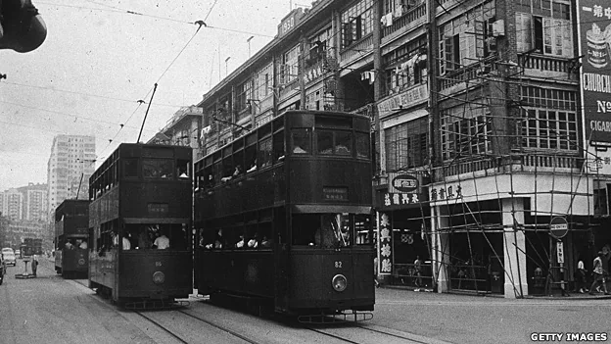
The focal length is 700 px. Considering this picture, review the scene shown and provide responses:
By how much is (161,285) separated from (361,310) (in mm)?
5994

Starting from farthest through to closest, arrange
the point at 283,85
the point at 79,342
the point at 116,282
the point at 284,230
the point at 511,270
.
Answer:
the point at 283,85
the point at 511,270
the point at 116,282
the point at 284,230
the point at 79,342

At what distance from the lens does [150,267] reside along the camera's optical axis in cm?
1800

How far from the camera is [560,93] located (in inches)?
942

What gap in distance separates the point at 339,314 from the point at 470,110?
12.1m

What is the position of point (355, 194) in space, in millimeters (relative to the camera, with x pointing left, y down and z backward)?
(-1039, 464, -14453)

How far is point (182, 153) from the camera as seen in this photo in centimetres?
1895

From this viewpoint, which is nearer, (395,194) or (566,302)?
(566,302)

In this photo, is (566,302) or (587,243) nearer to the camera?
(566,302)

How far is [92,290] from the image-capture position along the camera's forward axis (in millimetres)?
27578

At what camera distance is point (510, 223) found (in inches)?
894

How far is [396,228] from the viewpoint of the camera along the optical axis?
30.3 metres

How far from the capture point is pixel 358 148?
14.8 m

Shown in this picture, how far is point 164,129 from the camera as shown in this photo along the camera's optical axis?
68438 mm

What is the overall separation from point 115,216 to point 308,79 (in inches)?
780

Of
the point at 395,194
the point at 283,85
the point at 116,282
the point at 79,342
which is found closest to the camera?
the point at 79,342

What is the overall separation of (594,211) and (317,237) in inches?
510

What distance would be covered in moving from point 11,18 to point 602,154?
22748 millimetres

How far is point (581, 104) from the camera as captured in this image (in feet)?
78.1

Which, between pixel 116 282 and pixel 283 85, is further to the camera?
pixel 283 85

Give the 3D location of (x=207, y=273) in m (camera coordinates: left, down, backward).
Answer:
(2.87, 2.97, -20.47)

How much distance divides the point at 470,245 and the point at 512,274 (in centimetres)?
211

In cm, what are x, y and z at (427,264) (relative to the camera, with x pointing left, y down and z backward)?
(-488, 368, -2806)
